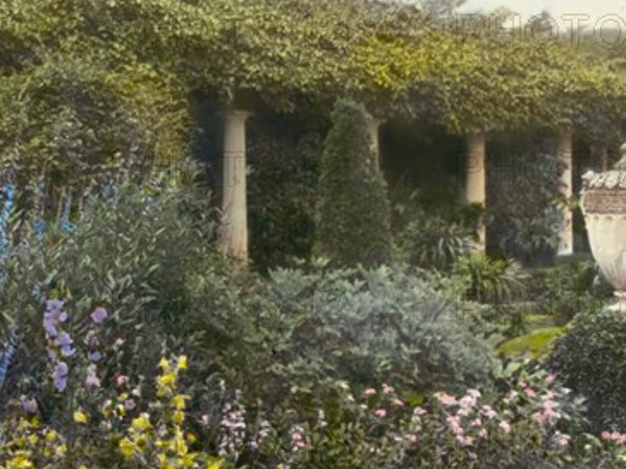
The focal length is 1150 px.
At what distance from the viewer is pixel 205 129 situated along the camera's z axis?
18.8ft

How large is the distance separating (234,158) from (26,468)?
2165mm

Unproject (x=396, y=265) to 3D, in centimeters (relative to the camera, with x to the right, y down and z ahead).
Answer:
(48, 18, 661)

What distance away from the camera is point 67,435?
4397mm

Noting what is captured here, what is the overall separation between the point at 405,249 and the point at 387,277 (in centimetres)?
40

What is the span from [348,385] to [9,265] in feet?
5.99

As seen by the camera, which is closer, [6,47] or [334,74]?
[6,47]

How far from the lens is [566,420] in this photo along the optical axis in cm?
624

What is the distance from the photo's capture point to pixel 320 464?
5.41 meters

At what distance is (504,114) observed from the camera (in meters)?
6.58

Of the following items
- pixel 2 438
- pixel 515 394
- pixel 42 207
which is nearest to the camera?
pixel 2 438

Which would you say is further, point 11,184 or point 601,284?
point 601,284

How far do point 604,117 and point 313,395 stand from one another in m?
2.51

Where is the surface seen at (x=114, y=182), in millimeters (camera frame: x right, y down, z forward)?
(-938, -244, 5389)

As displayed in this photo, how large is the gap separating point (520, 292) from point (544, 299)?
0.17 m

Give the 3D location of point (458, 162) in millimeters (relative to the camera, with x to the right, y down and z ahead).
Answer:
(822, -409, 6518)

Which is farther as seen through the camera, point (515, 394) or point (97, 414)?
point (515, 394)

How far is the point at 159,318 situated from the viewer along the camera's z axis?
5.18 metres

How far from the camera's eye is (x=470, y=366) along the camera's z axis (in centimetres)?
617

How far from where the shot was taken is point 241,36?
19.3ft

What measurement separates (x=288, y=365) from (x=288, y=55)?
1612 mm

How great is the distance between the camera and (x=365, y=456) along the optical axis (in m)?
5.47

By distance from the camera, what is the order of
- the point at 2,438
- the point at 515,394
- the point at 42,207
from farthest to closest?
the point at 515,394 > the point at 42,207 > the point at 2,438
